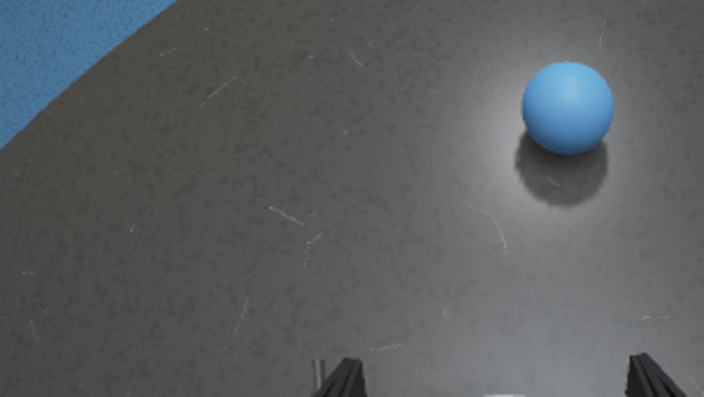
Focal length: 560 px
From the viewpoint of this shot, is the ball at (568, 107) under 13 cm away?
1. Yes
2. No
2
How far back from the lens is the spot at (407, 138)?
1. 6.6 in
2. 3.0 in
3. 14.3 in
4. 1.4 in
3
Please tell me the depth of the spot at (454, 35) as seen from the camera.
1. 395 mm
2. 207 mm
1
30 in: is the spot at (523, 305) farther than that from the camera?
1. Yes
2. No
2
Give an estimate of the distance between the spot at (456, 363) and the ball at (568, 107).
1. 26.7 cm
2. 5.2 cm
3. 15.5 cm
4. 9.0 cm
3
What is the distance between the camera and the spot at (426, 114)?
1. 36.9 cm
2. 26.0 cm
1
